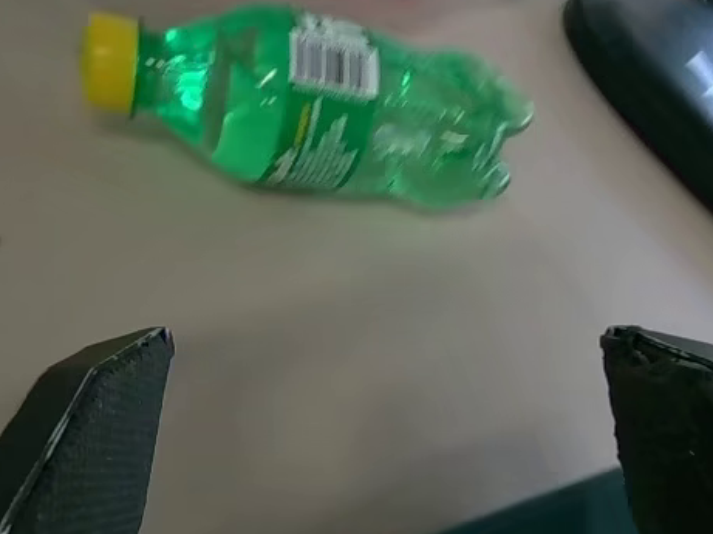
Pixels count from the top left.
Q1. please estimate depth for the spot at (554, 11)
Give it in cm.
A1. ~43.7 cm

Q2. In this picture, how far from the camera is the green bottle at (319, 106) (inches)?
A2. ~7.9 in

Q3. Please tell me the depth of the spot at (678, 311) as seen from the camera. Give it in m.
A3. ~0.295 m

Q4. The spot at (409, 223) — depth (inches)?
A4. ~10.1 in

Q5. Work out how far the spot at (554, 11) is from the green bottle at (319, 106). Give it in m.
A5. ~0.305 m

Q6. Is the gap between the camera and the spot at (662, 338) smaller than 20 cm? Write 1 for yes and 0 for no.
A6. 1

